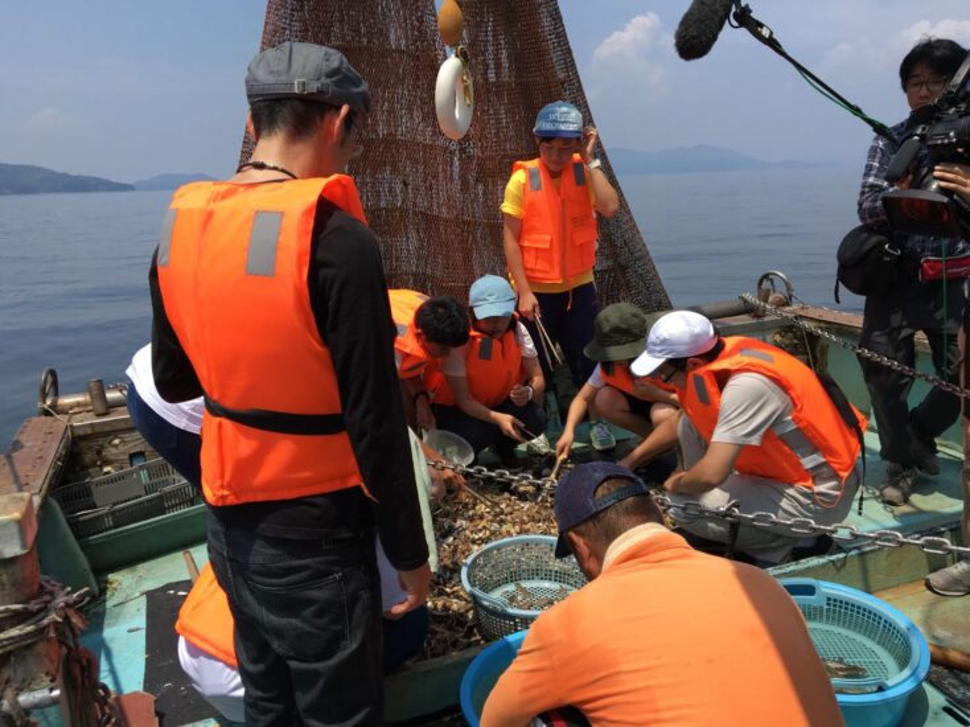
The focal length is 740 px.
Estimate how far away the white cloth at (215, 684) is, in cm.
238.7
